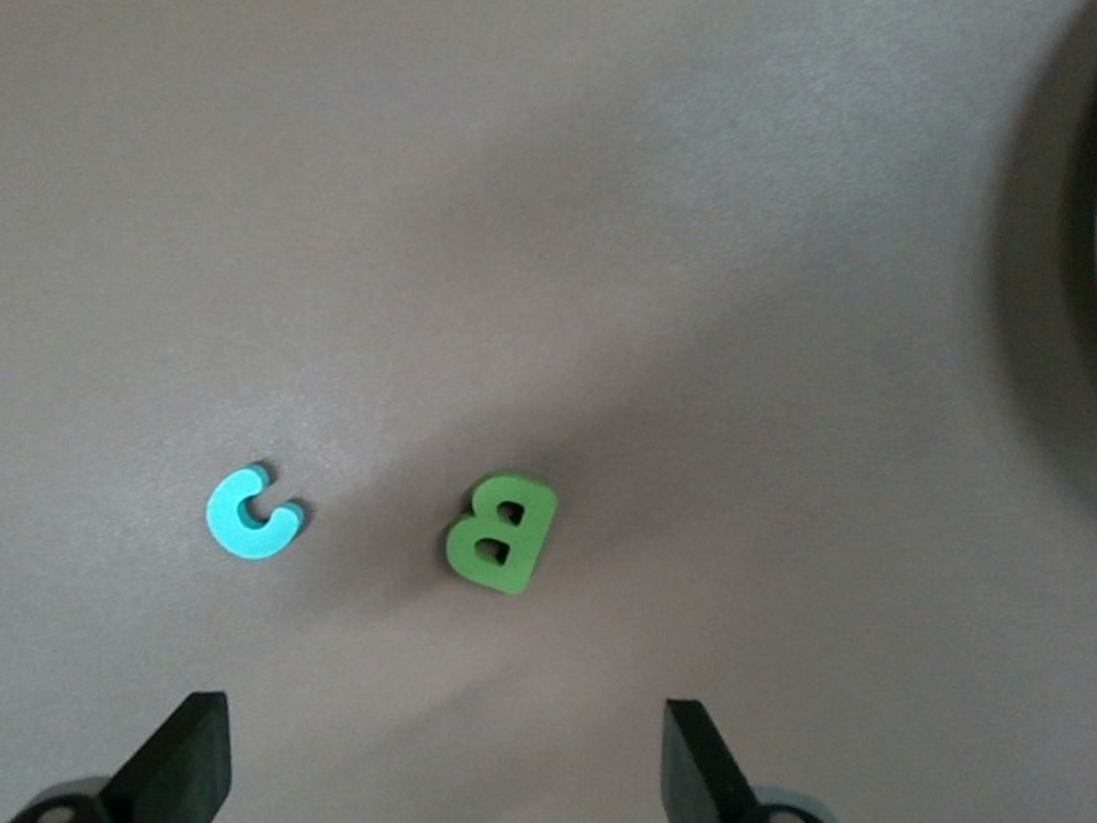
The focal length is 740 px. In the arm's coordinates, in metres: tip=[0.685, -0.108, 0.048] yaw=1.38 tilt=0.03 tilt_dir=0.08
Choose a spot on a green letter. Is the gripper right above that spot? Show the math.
Green letter: at (494, 547)
Spot straight below the gripper: (456, 647)
Error right in the picture: about 0.012 m
Error up in the picture: about 0.030 m
Picture right, in the arm's axes = (cos(yaw), sin(yaw)) = (cos(1.38), sin(1.38)) = (0.190, 0.982)
Picture up, in the arm's axes = (-sin(yaw), cos(yaw)) = (-0.982, 0.190)
Move = error right * picture right + error up * picture up = 0.012 * (0.190, 0.982) + 0.030 * (-0.982, 0.190) = (-0.027, 0.017) m
New position = tip + move = (0.685, -0.108) + (-0.027, 0.017) = (0.658, -0.091) m
Distance to move = sqrt((-0.027)^2 + 0.017^2) = 0.032 m
Lined up (within 0.02 m)? 0.032 >= 0.02, so no
